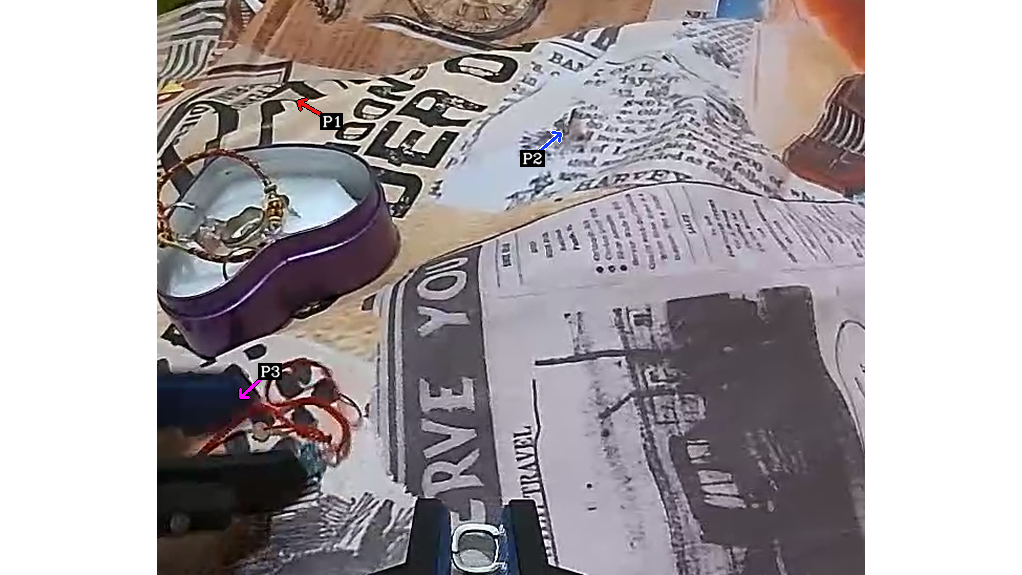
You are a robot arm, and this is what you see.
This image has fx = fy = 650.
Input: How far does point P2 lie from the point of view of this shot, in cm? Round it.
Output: about 31 cm
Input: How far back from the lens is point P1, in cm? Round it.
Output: about 38 cm
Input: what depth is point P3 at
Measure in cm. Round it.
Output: about 17 cm
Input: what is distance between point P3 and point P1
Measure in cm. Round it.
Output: about 27 cm
